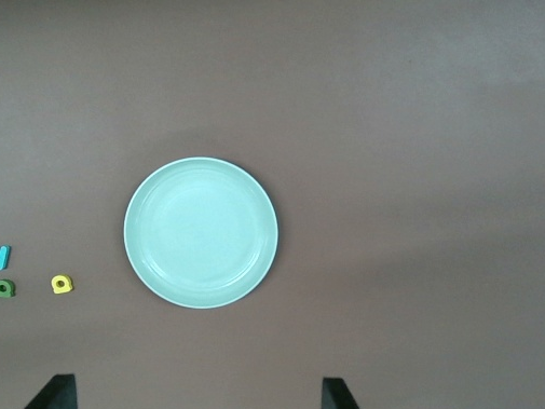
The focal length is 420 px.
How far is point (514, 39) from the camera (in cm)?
51.1
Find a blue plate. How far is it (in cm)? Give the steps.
Position in the image: (200, 219)
Edges: (147, 178), (254, 286)
Size in pixels = sqrt((254 - 147)**2 + (286 - 178)**2) = 152 px
True size ~ 19.7 cm
Depth = focal length * true size / size in pixels = 420 * 19.7 / 152 = 54.4 cm
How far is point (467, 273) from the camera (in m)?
0.567
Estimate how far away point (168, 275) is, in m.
0.569
